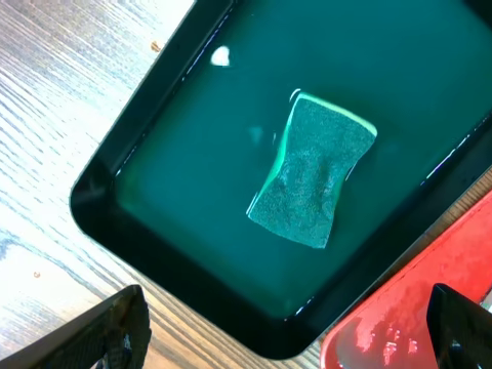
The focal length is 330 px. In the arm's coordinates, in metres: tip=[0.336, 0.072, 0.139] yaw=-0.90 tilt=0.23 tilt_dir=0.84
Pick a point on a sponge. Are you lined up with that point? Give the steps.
Sponge: at (312, 171)
Spot straight below the gripper: (294, 192)
Error right in the image ≈ 0.010 m
Error up in the image ≈ 0.015 m
Image right, in the arm's axes = (cos(yaw), sin(yaw)) = (cos(-0.90), sin(-0.90)) = (0.622, -0.783)
Image up, in the arm's axes = (-sin(yaw), cos(yaw)) = (0.783, 0.622)
Move = error right · image right + error up · image up = 0.010 · (0.622, -0.783) + 0.015 · (0.783, 0.622) = (0.018, 0.001) m
Target = tip + move = (0.336, 0.072) + (0.018, 0.001) = (0.354, 0.073) m
Length of the move = √(0.018² + 0.001²) = 0.018 m
Lined up (within 0.02 m)? 0.018 < 0.02, so yes
